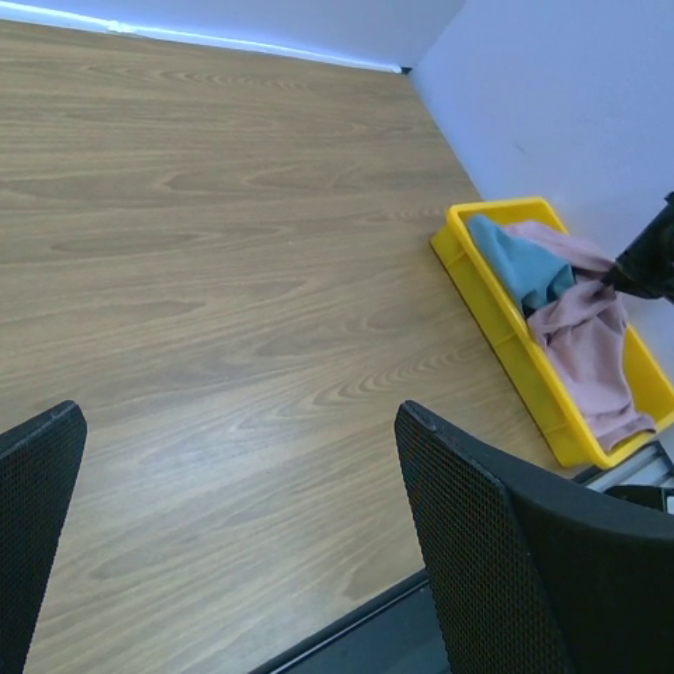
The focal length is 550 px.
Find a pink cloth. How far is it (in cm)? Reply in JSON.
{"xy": [579, 329], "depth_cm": 68.8}
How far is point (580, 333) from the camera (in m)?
0.689
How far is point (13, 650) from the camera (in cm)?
10.7
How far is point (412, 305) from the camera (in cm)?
69.1
